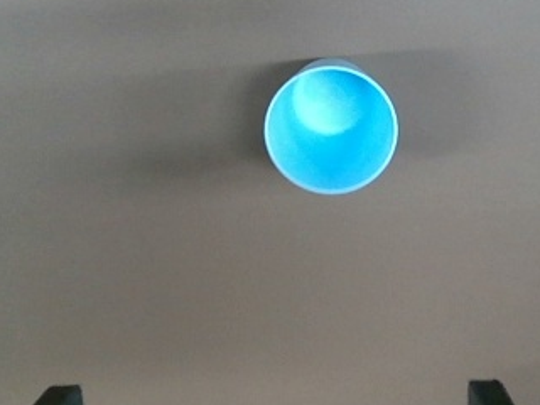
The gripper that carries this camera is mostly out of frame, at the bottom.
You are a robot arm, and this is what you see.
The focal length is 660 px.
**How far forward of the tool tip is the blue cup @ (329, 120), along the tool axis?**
29.8 cm

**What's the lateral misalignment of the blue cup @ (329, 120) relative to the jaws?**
Right 1.9 cm

